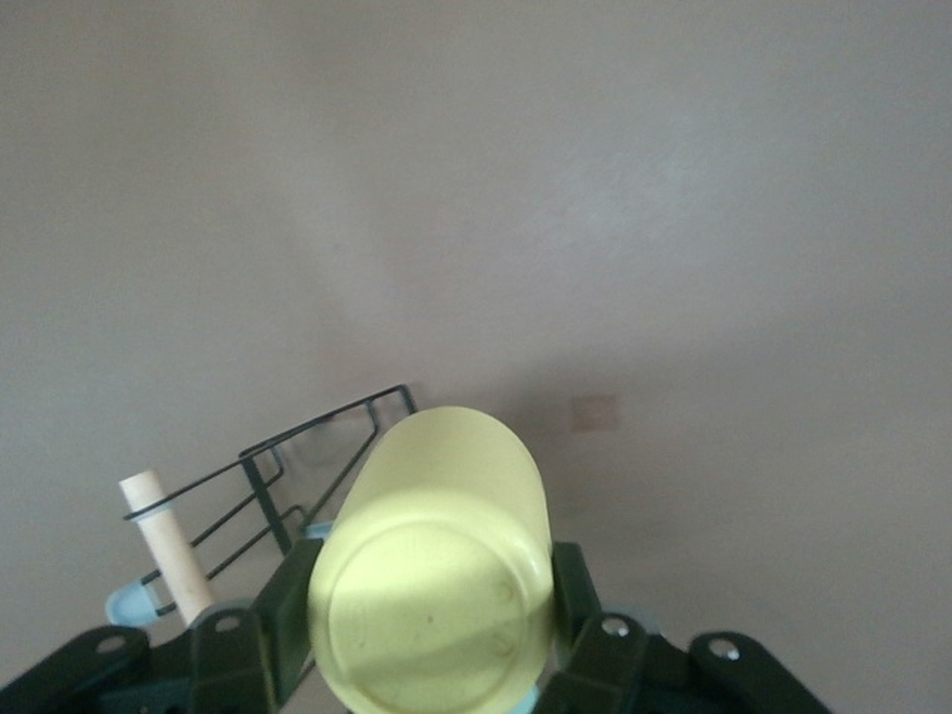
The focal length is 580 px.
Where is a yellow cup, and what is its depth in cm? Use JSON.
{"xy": [432, 594], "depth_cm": 12.8}
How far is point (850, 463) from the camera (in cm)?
34.8
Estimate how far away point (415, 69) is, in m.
0.36
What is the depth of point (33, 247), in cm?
42.0
